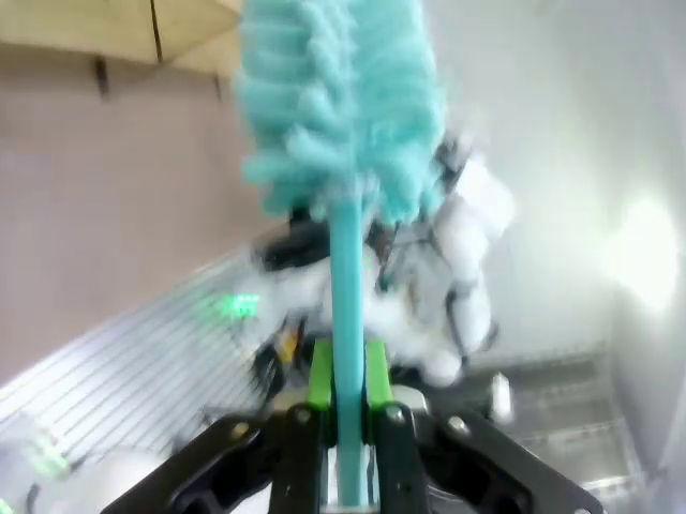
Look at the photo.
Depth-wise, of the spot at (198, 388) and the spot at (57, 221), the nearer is the spot at (57, 221).
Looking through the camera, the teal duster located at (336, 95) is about 0.10 m away.
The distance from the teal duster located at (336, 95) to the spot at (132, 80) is 0.75 m.
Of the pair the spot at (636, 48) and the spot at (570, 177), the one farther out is the spot at (570, 177).
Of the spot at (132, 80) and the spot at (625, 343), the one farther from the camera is the spot at (625, 343).
